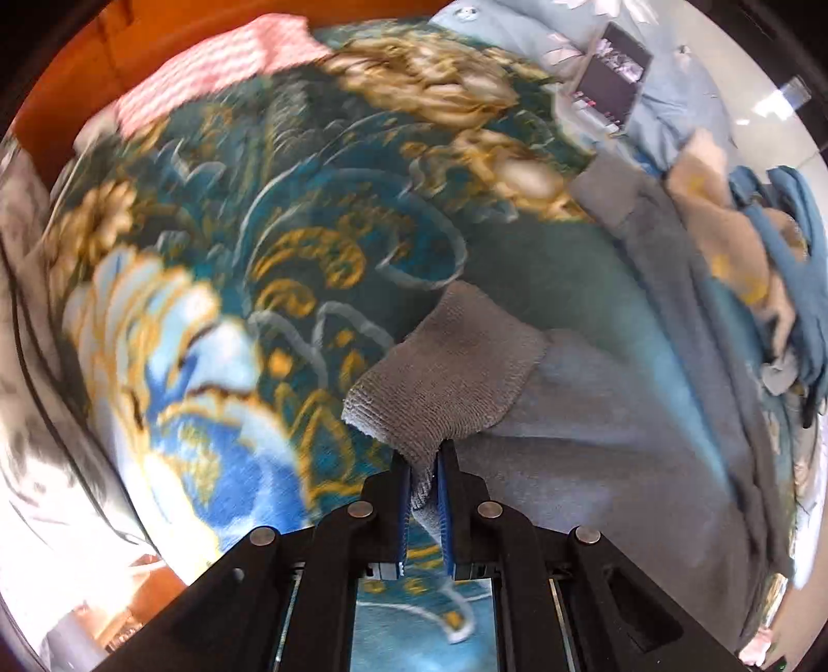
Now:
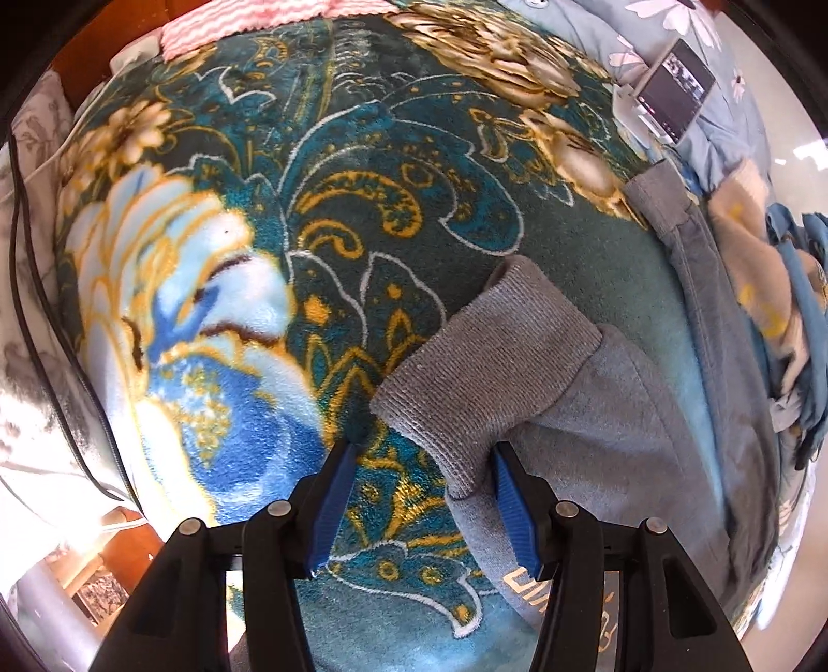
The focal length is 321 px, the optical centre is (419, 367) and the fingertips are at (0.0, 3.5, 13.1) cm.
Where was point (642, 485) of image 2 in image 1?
[621, 475]
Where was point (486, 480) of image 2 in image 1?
[434, 487]
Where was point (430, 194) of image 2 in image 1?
[372, 238]
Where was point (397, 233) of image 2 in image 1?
[344, 282]
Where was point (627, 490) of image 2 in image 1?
[606, 482]
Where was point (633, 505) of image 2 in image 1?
[616, 495]
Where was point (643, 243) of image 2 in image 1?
[595, 239]
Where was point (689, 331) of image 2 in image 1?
[656, 316]
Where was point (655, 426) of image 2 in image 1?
[624, 419]
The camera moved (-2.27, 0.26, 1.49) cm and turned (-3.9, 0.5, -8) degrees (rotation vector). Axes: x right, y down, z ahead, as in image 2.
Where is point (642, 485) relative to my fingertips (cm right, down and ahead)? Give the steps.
Same point in image 1: (621, 475)
Lens distortion: too large to triangulate
Estimated depth ~ 14.8 cm
Right of the camera ~ 13.4 cm
Down from the camera ~ 7.1 cm
From the fingertips = (right, down, depth) - fingertips = (13.4, 7.1, 14.8) - (0.0, 3.5, 13.1) = (13.4, 3.6, 1.7) cm
Would closing now pinch that exact spot? no
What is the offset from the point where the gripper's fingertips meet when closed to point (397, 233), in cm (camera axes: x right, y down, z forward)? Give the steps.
Same point in image 1: (344, 282)
Lens distortion: small
Corrected for the turn = (344, 282) rotated by (3.9, -0.5, 8) degrees = (354, 248)
Disparity in x = 354 - 397 = -43 px
Pixels from centre = 354 - 419 = -65 px
Depth = (focal length * move right - pixels from centre * move ahead) / disparity = (321 * (-2.27) - (-65) * 1.49) / (-43) = (-728.67 - (-96.85)) / (-43) = -631.82 / (-43) = 14.7 cm
Right of the camera ~ -1.1 cm
Down from the camera ~ -6.5 cm
From the fingertips = (right, down, depth) - fingertips = (-1.1, -6.5, 14.7) - (0.0, 3.5, 13.1) = (-1.1, -10.0, 1.6) cm
Would closing now pinch that exact spot? no
